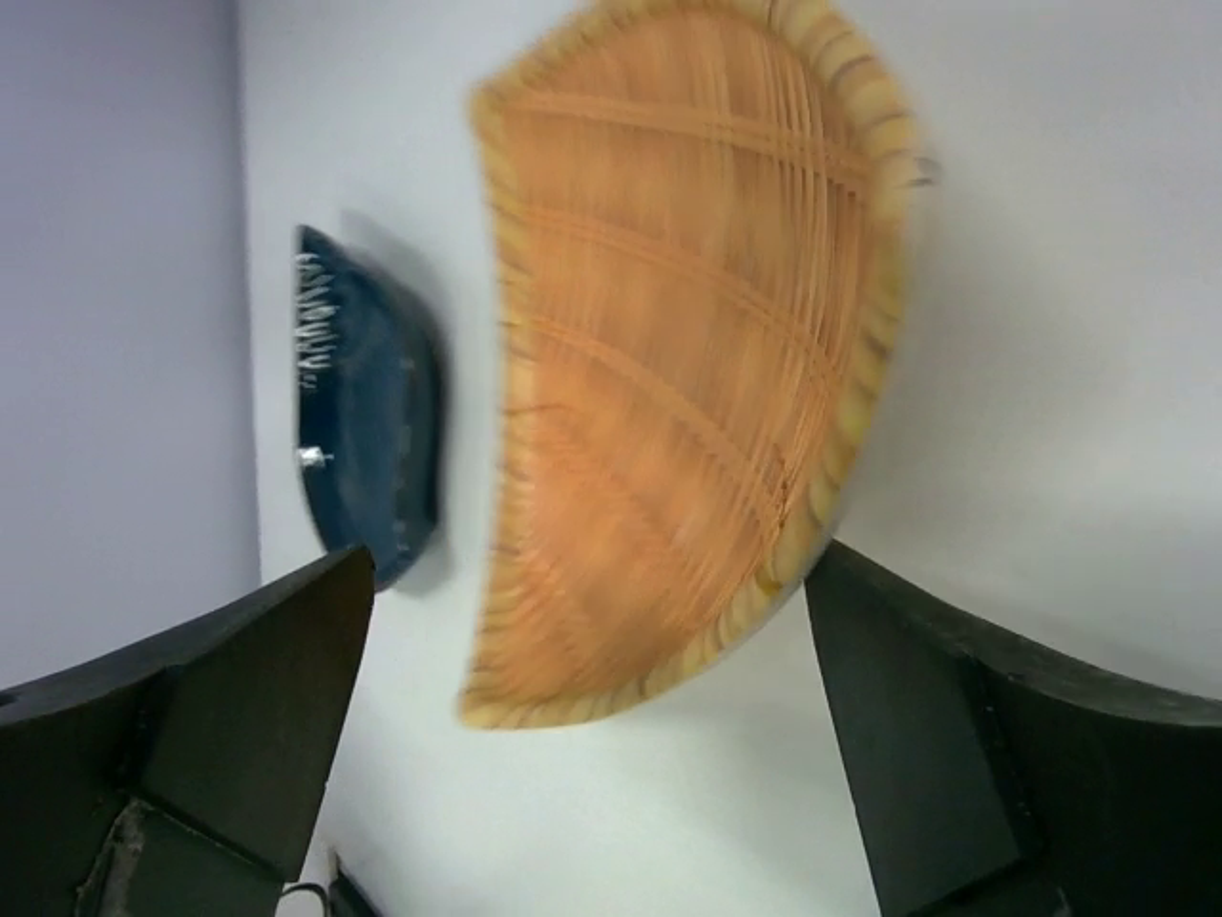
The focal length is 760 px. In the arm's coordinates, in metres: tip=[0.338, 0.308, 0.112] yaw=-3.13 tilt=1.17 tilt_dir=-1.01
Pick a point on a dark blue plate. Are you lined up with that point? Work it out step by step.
Dark blue plate: at (363, 342)
Going straight down, the gripper lands at: (853, 536)
Error right in the image ≈ -0.267 m
Error up in the image ≈ 0.090 m
Image right, in the arm's axes = (cos(yaw), sin(yaw)) = (cos(-3.13), sin(-3.13)) = (-1.000, -0.012)
Image up, in the arm's axes = (-sin(yaw), cos(yaw)) = (0.012, -1.000)
Move = error right × image right + error up × image up = -0.267 × (-1.000, -0.012) + 0.090 × (0.012, -1.000) = (0.268, -0.087) m
New position = tip + move = (0.338, 0.308) + (0.268, -0.087) = (0.606, 0.221) m
Length of the move = √(0.268² + (-0.087)²) = 0.282 m
Lined up (within 0.02 m)? 0.282 ≥ 0.02, so no
